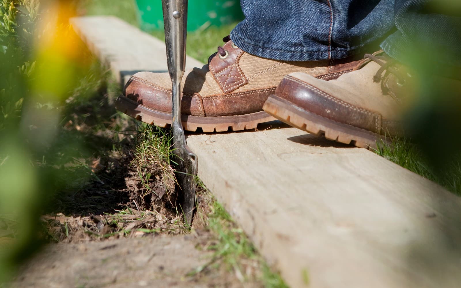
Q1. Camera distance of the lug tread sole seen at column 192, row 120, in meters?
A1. About 0.705 m.

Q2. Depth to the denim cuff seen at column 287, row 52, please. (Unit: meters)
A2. About 0.708 m.

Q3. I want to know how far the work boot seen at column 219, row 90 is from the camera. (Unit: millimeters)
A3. The work boot seen at column 219, row 90 sits about 711 mm away.

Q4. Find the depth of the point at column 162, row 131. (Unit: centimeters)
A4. Somewhere near 73.9 cm.

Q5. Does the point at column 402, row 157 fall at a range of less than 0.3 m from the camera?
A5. no

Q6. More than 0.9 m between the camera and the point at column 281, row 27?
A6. no

